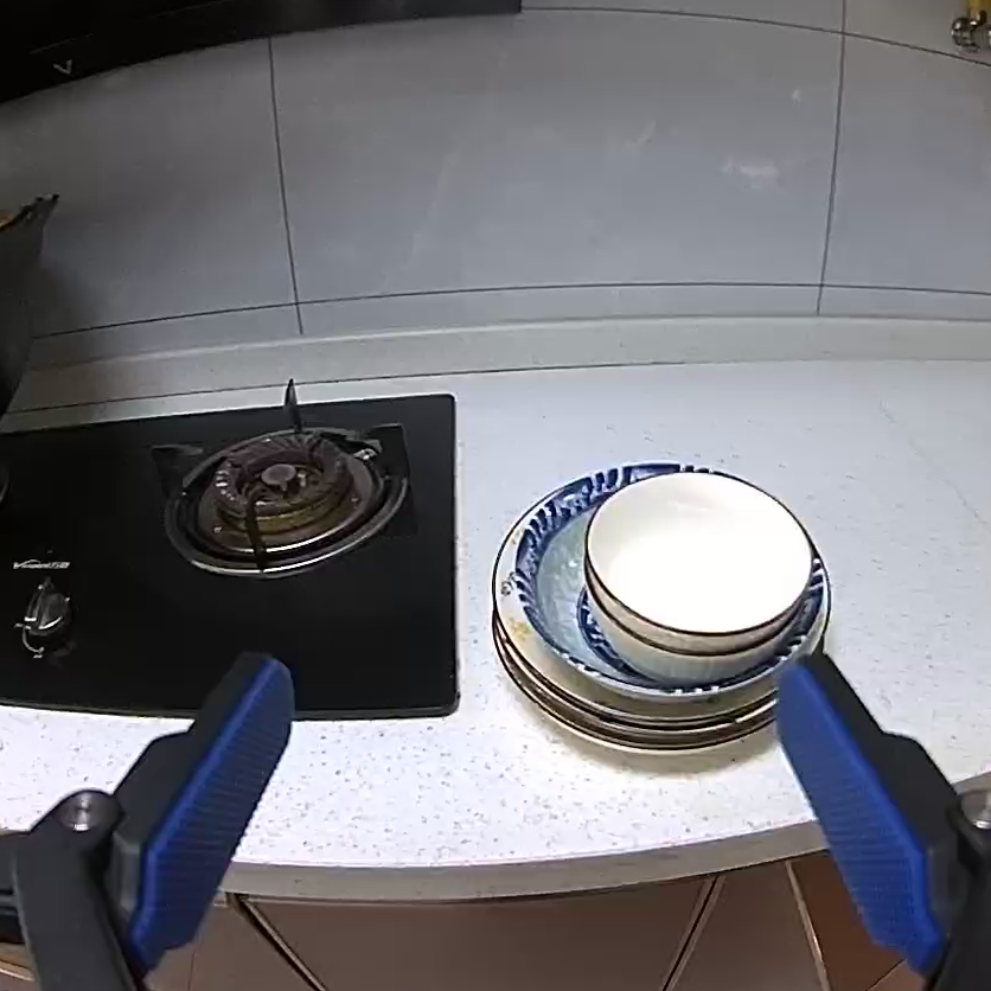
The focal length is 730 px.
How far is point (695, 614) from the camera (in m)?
0.314
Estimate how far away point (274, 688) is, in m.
0.106
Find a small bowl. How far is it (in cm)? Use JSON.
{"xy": [695, 558], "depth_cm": 34.3}
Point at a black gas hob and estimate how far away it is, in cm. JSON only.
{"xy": [147, 552], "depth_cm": 51.1}
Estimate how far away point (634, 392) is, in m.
0.738
